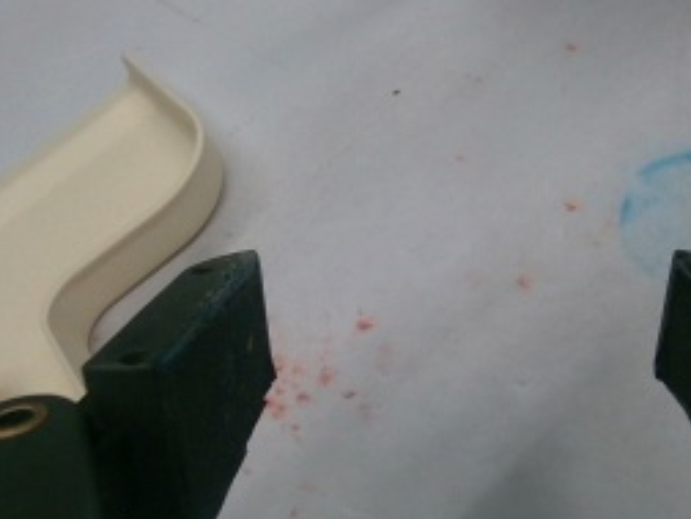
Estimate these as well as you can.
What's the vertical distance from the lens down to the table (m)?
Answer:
0.139 m
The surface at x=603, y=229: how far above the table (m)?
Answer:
0.000 m
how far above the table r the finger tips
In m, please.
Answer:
0.048 m
